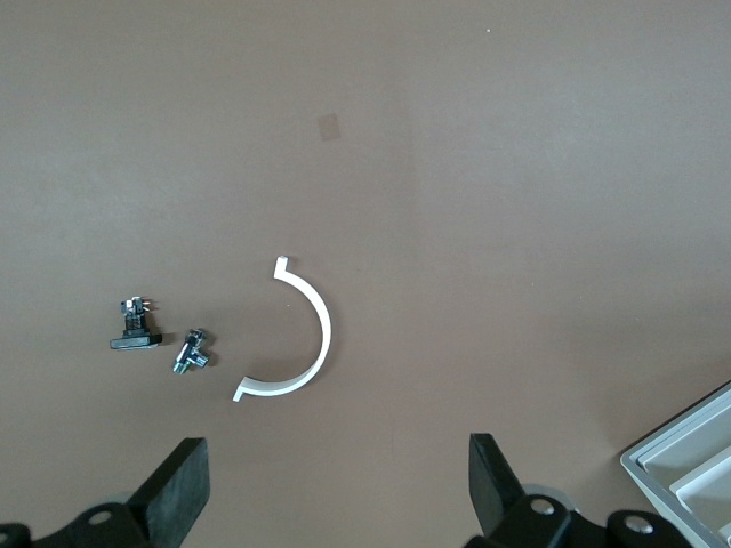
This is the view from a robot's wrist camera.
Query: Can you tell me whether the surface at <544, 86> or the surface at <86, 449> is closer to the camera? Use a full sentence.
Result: From the camera's viewpoint, the closer of the surface at <544, 86> and the surface at <86, 449> is the surface at <544, 86>.
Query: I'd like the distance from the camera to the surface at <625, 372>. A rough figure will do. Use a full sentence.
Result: The camera sees the surface at <625, 372> at a depth of 56 cm.
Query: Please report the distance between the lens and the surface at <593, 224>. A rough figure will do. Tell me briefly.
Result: The depth at the surface at <593, 224> is 54 cm.
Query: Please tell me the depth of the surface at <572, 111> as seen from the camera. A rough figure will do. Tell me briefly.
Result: The depth of the surface at <572, 111> is 52 cm.
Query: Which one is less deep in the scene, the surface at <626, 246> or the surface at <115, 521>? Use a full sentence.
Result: Of the surface at <626, 246> and the surface at <115, 521>, the shallower in depth is the surface at <115, 521>.
